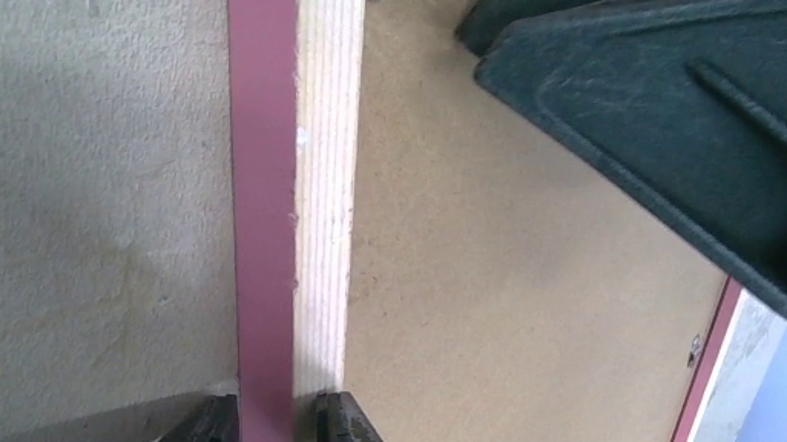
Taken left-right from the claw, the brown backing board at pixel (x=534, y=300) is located 8.6 centimetres to the right.
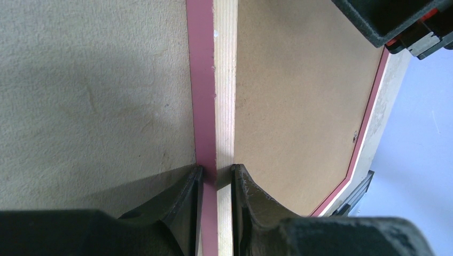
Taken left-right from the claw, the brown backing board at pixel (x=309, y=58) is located 8.0 centimetres to the right.
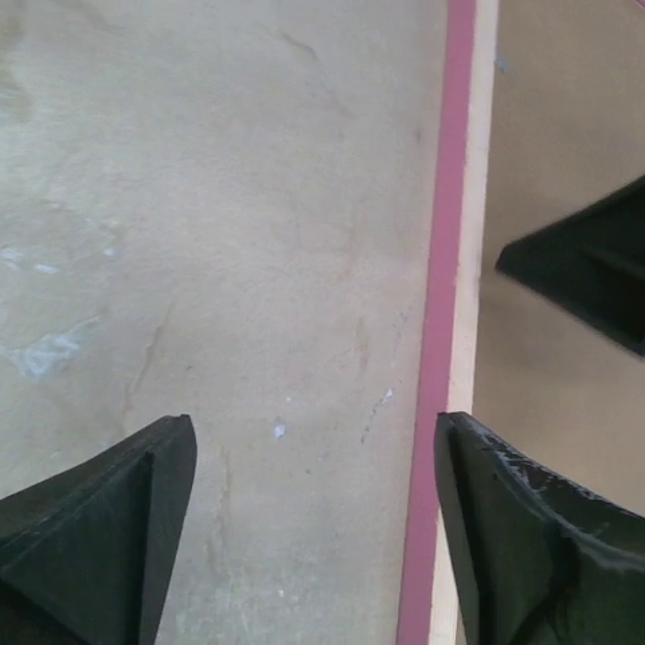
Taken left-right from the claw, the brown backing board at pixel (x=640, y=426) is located 19.3 centimetres to the right.
